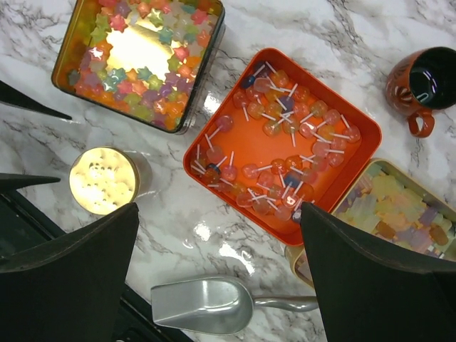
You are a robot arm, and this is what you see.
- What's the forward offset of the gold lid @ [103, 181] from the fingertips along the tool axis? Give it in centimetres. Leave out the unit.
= 12.6
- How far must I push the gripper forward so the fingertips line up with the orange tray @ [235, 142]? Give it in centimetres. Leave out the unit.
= 20.1
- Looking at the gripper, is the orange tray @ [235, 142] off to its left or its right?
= right
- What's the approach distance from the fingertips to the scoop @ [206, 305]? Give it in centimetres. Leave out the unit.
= 3.3
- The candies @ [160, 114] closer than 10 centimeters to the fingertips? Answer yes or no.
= No.
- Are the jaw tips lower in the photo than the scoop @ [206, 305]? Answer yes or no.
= No.
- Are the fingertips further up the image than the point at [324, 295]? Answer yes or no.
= Yes.
